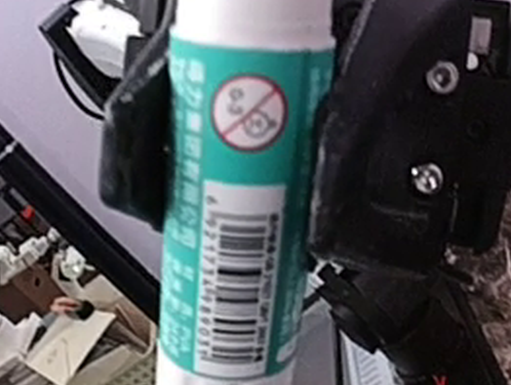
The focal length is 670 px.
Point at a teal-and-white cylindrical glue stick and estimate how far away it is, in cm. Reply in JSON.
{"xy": [250, 42], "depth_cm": 8.2}
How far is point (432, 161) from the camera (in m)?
0.134
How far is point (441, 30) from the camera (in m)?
0.123
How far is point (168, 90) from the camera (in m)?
0.092
